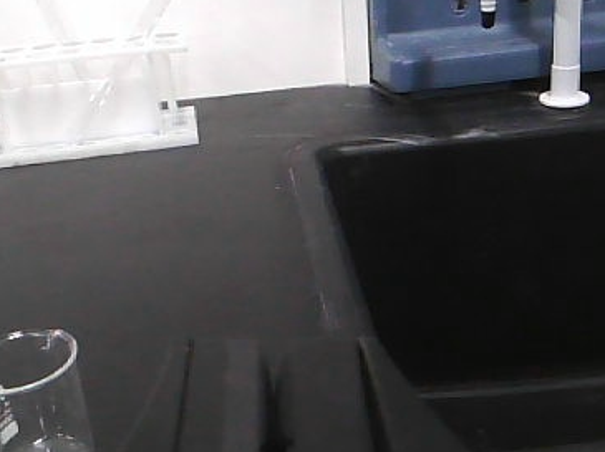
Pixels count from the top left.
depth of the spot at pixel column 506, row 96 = 81 cm
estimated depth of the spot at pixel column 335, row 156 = 73 cm
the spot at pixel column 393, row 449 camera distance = 9 cm
